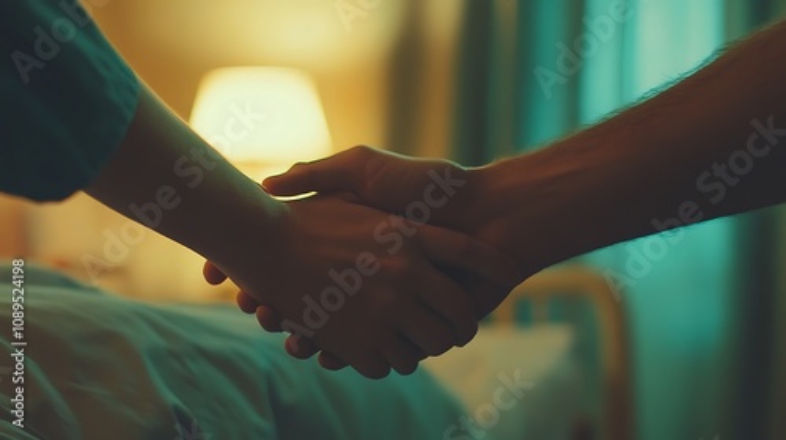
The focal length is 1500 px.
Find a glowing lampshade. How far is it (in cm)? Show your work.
Pixel: (261, 118)
Opposite edges: (195, 99), (329, 137)
Size in pixels = √((329 − 195)² + (137 − 99)²) = 139 px
True size ≈ 31.0 cm
Depth = focal length × true size ÷ size in pixels = 1500 × 31.0 ÷ 139 = 334.5 cm
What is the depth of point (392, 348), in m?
1.866
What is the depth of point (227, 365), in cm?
159.2
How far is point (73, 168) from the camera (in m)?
1.323
